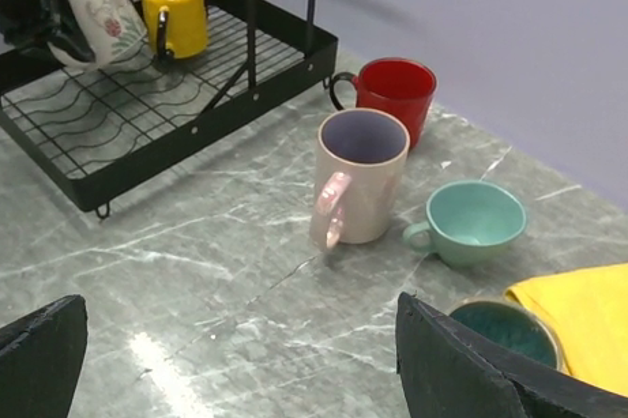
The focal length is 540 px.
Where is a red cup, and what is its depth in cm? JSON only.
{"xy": [397, 87], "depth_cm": 65.5}
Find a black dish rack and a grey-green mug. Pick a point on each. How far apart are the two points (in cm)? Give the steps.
Black dish rack: at (102, 130), depth ≈ 69.2 cm
Grey-green mug: at (474, 221), depth ≈ 55.8 cm
Offset in the image plane ≈ 44.4 cm
Depth offset = 69.2 - 55.8 = 13.4 cm
Total distance = sqrt(offset in the image plane^2 + depth offset^2) = sqrt(44.4^2 + 13.4^2) = 46.4 cm
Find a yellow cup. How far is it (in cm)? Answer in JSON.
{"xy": [175, 14], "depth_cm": 72.0}
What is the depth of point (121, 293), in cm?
54.0
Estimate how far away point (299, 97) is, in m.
0.745
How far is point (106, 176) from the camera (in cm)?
57.8
